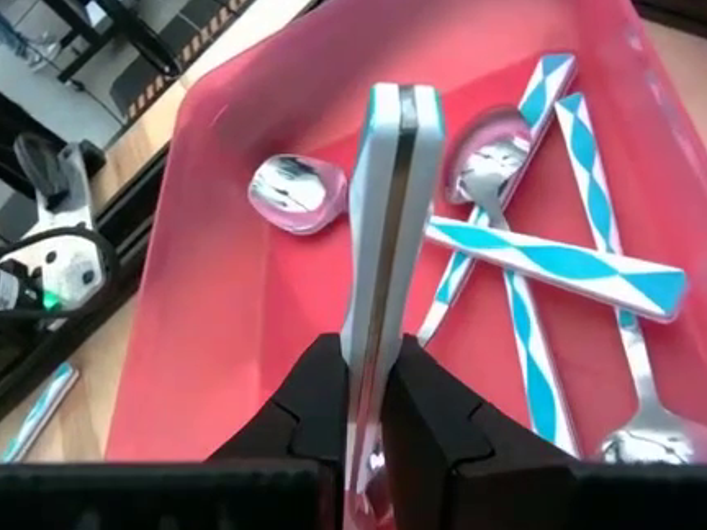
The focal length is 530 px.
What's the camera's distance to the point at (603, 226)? Its depth is about 183 millimetres.
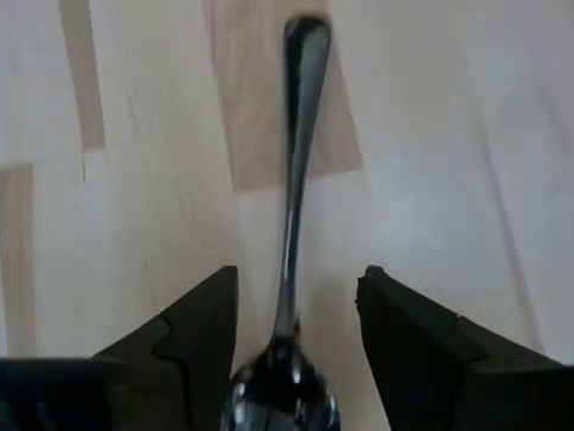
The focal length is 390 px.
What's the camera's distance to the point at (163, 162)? Its depth is about 137 millimetres.
